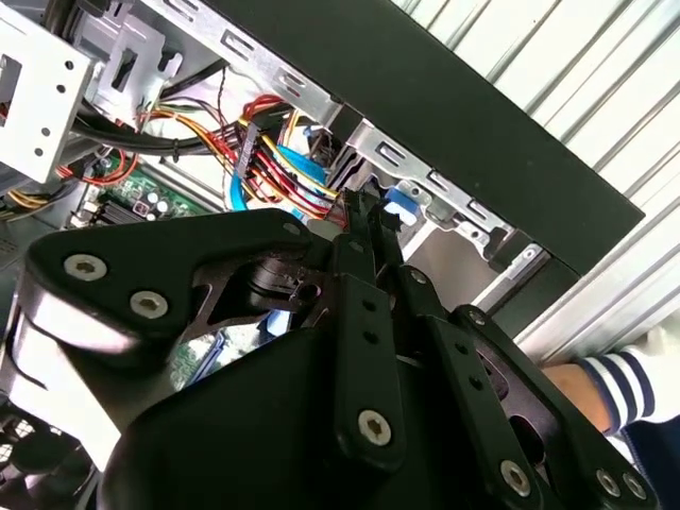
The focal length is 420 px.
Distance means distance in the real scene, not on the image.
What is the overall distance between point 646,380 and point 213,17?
18.58 inches

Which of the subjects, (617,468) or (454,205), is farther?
(454,205)

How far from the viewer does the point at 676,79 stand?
311 mm

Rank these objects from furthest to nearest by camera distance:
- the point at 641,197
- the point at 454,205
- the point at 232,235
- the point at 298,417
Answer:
the point at 641,197 → the point at 454,205 → the point at 232,235 → the point at 298,417

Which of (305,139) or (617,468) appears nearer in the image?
(617,468)

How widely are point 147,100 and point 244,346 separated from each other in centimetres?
24.2

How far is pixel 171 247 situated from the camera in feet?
0.274

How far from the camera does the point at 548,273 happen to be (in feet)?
0.616

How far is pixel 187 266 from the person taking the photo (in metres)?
0.081

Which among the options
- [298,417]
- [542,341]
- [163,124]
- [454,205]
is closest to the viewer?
[298,417]

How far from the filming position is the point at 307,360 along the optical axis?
0.263 ft

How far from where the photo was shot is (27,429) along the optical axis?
357mm

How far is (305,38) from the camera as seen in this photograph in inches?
5.72

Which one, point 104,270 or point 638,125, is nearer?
point 104,270

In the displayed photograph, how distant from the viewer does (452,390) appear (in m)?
0.081

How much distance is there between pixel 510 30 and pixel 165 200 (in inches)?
11.39

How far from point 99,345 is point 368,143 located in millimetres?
127

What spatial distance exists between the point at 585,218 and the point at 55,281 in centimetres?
18.6

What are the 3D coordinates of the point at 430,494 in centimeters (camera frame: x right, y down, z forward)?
(1.4, 3.7, 6.4)

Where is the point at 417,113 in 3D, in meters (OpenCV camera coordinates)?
(0.029, -0.052, 0.157)

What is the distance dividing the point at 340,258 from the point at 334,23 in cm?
8.7

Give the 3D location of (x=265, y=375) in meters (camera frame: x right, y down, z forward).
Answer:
(-0.013, 0.021, 0.073)

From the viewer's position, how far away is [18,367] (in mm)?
74
